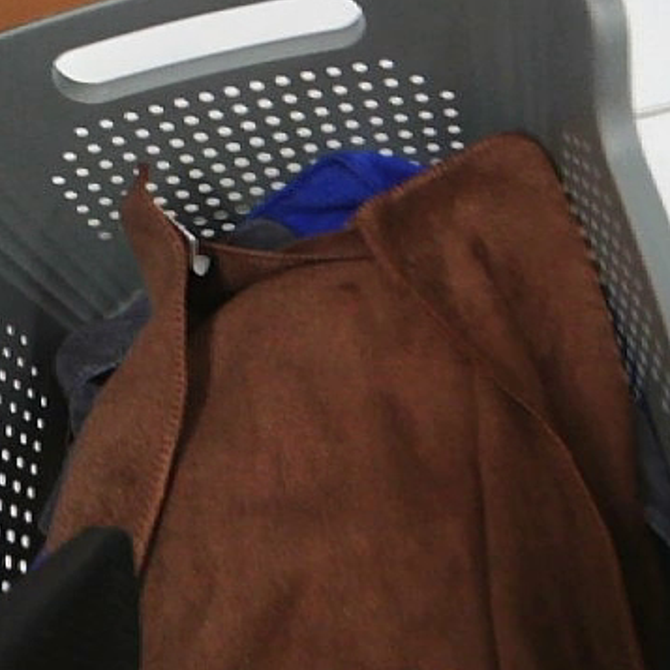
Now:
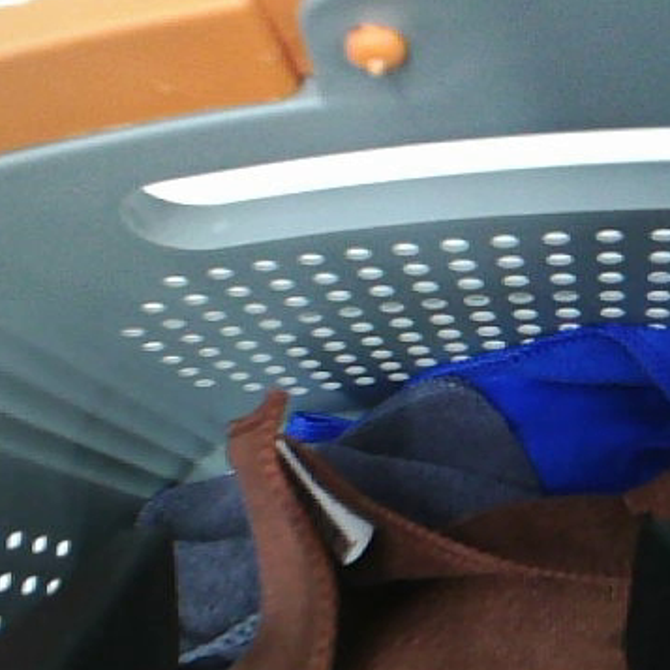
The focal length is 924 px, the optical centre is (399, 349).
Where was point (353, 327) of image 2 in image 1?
[190, 173]
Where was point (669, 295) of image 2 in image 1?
[356, 123]
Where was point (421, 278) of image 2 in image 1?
[220, 123]
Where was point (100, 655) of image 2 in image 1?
on the gripper
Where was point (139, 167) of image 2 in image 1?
[59, 41]
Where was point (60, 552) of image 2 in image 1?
[23, 342]
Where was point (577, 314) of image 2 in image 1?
[315, 148]
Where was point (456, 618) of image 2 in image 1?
[259, 292]
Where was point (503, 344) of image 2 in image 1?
[283, 184]
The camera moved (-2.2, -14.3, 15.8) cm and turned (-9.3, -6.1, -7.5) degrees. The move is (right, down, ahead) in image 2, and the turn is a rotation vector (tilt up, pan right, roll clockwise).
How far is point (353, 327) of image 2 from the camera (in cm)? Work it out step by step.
Same point in image 1: (190, 173)
Lens distortion: small
Corrected for the turn = (190, 173) rotated by (9.3, 6.1, 7.5) degrees = (319, -5)
Shift in y = -5 - 327 = -332 px
Pixels from centre = -5 - 349 = -354 px
Depth = (focal length · move down - pixels from centre · move ahead) / shift = (924 · (-14.3) - (-354) · 15.8) / (-332) = (-13213.2 - (-5593.2)) / (-332) = -7620 / (-332) = 23.0 cm
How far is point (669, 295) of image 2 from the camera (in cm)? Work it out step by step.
Same point in image 1: (356, 123)
Lens distortion: small
Corrected for the turn = (356, 123) rotated by (9.3, 6.1, 7.5) degrees = (497, -42)
Shift in y = -42 - 295 = -337 px
Pixels from centre = -42 - 349 = -391 px
Depth = (focal length · move down - pixels from centre · move ahead) / shift = (924 · (-14.3) - (-391) · 15.8) / (-337) = (-13213.2 - (-6177.8)) / (-337) = -7035.4 / (-337) = 20.9 cm
